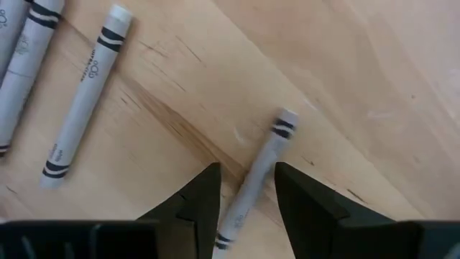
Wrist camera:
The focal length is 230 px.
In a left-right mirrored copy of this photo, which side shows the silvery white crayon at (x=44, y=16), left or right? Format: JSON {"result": "right"}
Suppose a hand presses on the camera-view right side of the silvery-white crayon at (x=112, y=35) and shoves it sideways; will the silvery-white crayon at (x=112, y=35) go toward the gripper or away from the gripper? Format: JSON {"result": "away from the gripper"}
